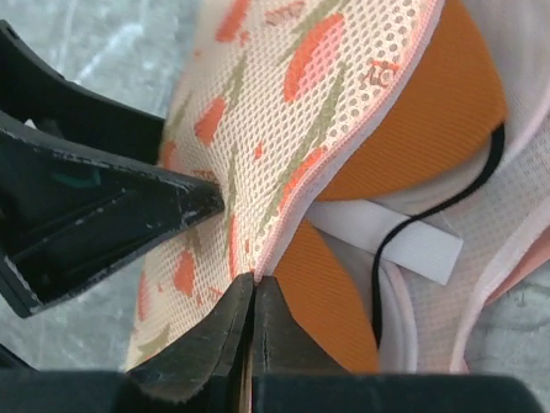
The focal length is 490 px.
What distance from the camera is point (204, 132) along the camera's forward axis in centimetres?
21.8

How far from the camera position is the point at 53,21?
40.6cm

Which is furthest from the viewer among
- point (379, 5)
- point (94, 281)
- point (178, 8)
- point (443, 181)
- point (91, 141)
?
point (178, 8)

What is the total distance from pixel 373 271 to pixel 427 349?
0.043 meters

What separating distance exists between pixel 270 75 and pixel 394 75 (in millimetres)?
63

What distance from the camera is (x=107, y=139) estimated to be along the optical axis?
0.880 ft

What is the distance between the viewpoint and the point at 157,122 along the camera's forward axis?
0.271 meters

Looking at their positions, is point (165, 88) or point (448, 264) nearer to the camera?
point (448, 264)

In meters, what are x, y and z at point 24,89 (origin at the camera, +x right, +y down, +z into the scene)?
(-0.129, -0.060, 0.249)

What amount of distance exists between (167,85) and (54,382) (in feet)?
1.032

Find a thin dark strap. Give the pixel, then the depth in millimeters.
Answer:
(477, 184), 202 millimeters

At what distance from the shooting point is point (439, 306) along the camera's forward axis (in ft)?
0.705

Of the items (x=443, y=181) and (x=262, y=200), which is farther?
(x=443, y=181)

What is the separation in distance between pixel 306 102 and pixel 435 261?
9.9cm

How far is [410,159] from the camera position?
19.3cm

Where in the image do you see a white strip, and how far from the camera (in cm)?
(394,242), 22.0 cm

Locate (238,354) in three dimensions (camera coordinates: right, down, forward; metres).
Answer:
(-0.007, 0.027, 0.087)

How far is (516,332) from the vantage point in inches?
8.11

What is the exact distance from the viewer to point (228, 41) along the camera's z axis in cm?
21.4

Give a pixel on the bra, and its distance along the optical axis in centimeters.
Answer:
[449,69], 17.8 centimeters
